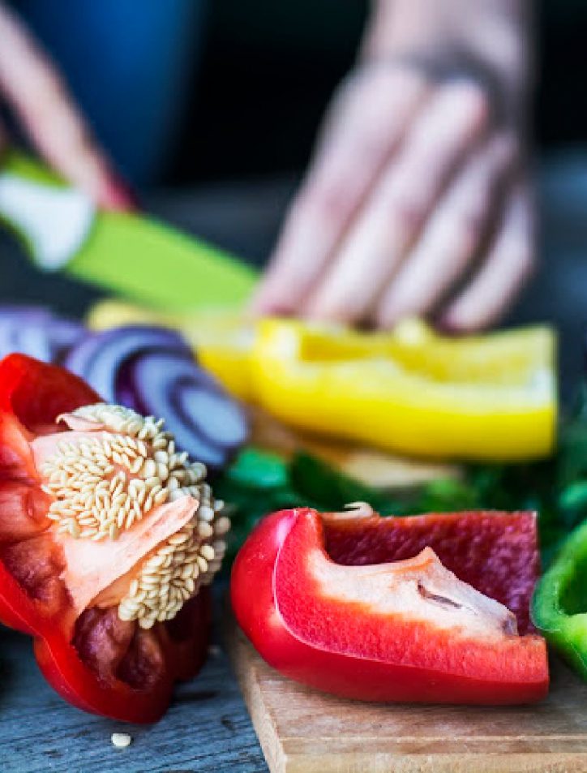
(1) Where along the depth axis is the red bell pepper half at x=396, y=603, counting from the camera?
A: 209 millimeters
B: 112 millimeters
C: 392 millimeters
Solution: C
